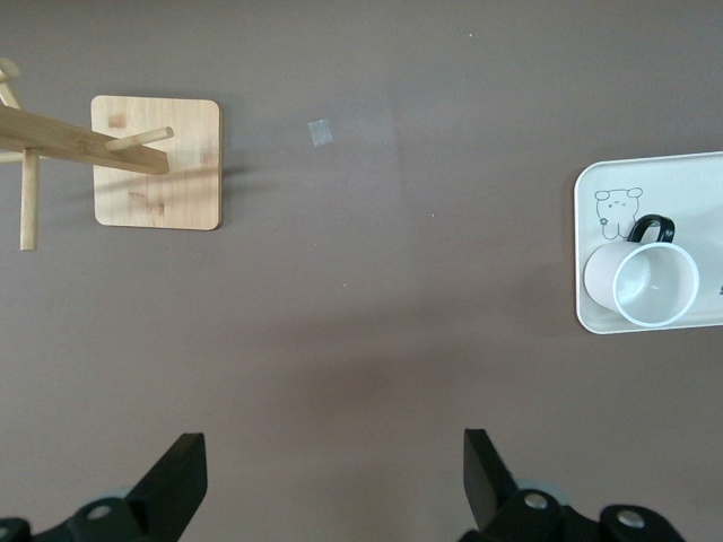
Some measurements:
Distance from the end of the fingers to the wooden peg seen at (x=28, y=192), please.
32.4 centimetres

